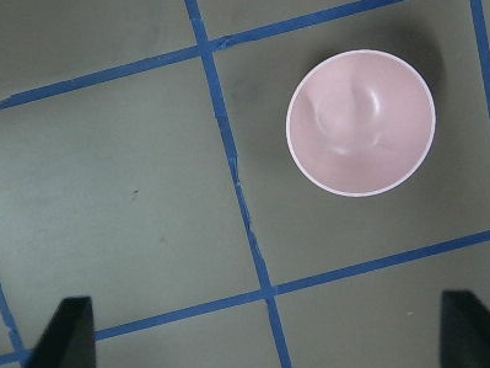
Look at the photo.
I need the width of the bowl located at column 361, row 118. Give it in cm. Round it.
Around 12cm.

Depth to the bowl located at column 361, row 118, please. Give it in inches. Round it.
Around 20in.

